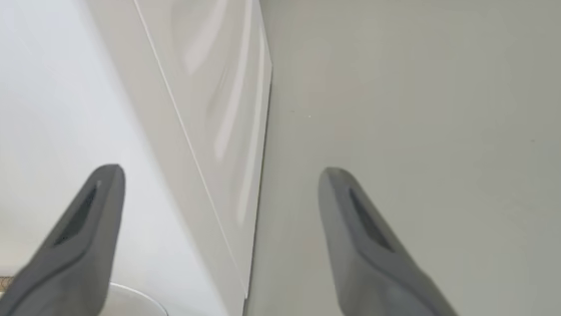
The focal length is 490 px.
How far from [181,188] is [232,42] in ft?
0.689

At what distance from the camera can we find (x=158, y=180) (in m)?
0.276

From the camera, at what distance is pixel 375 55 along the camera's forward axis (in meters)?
0.700

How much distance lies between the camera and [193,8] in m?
0.347

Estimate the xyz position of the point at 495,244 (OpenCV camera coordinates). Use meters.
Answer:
(0.191, 0.075, 0.479)

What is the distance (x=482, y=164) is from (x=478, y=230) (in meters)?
0.084

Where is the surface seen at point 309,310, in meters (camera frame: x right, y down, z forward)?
(0.024, 0.135, 0.462)

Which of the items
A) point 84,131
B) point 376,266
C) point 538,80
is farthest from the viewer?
point 538,80

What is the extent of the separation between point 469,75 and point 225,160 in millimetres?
376

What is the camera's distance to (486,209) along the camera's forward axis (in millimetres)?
506

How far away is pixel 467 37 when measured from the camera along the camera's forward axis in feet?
2.284

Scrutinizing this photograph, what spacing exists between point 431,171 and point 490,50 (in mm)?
228

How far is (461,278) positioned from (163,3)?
347 mm

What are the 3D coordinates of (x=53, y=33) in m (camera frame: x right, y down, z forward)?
(-0.102, -0.056, 0.204)

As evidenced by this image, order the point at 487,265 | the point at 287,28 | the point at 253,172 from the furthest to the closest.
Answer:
the point at 287,28, the point at 253,172, the point at 487,265

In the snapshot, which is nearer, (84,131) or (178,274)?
(84,131)

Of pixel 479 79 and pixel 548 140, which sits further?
pixel 479 79

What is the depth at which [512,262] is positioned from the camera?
46.4 centimetres

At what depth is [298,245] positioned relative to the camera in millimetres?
511

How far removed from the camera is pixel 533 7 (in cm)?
71.9

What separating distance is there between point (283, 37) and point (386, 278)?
72.0 cm

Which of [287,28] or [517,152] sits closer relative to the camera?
[517,152]

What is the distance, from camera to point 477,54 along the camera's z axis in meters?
0.668
